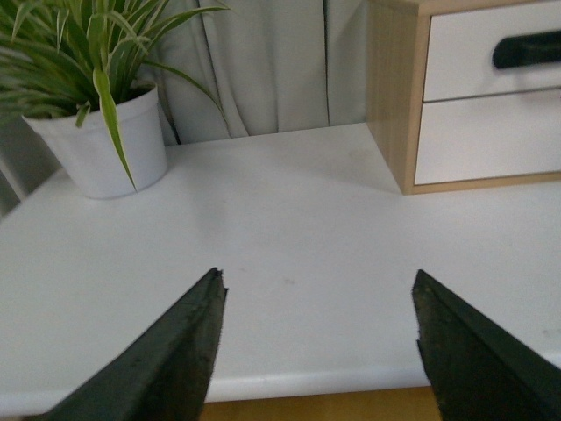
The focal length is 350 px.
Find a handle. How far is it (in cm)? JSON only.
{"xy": [536, 48], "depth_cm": 31.0}
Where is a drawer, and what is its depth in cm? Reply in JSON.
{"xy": [503, 135], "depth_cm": 37.8}
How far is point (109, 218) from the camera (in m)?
0.48
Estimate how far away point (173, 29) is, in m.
0.53
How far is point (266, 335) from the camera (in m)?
0.29
